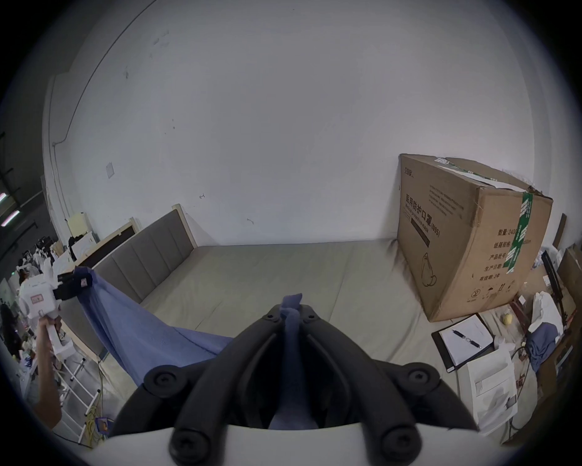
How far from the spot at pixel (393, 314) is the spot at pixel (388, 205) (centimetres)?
roughly 60.5 centimetres
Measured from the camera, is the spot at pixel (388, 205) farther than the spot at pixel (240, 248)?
no
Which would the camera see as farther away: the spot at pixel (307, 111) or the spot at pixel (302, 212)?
the spot at pixel (302, 212)
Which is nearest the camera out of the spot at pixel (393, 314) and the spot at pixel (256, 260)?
the spot at pixel (393, 314)
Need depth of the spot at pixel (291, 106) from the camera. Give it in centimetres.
roughly 75.5 centimetres
